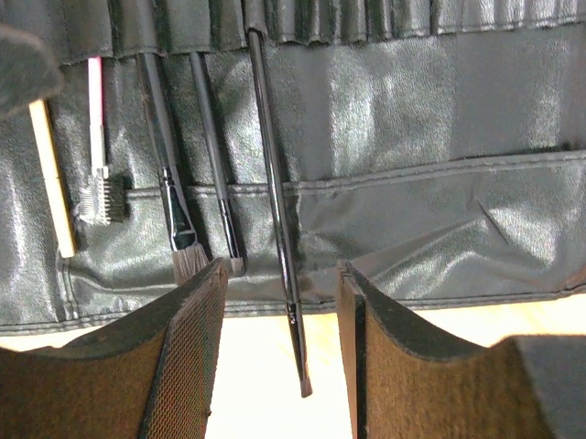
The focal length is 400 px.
If a robot sorting these two by position mixed up its rule and ordered them right-to-left instead of left-to-right, which comes first, the tan-handled brush near x=38, y=114 or the thin black brush near x=195, y=57?
Answer:
the thin black brush
In a swap of the tan-handled brush near x=38, y=114 and the thin black brush near x=195, y=57, is the thin black brush near x=195, y=57's trip across the image toward the right or left?
Answer:
left
